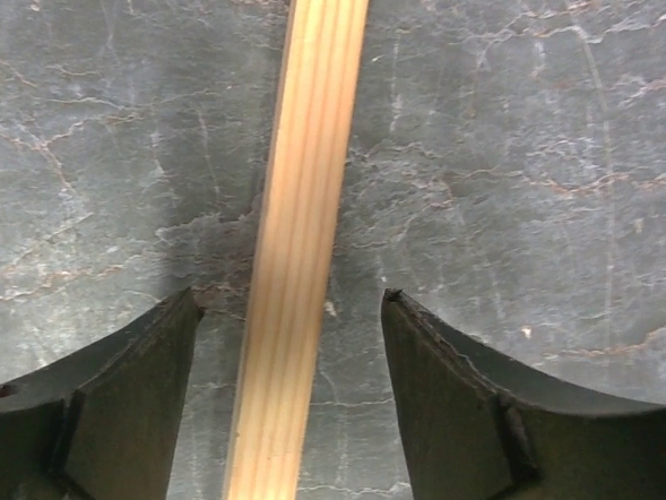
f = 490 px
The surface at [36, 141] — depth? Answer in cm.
13.7
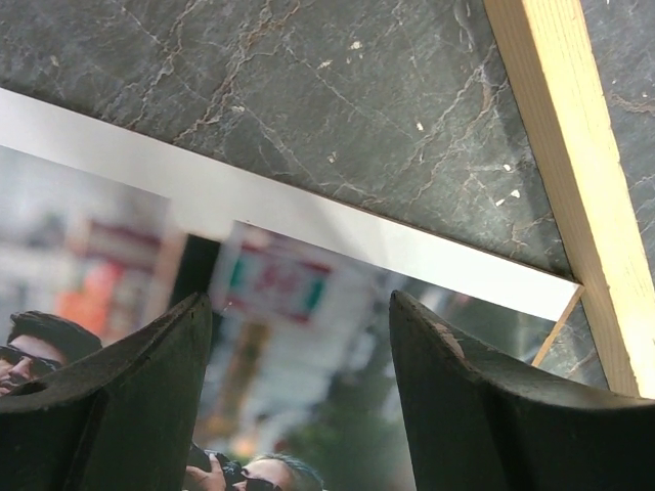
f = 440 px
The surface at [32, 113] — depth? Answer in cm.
12.5
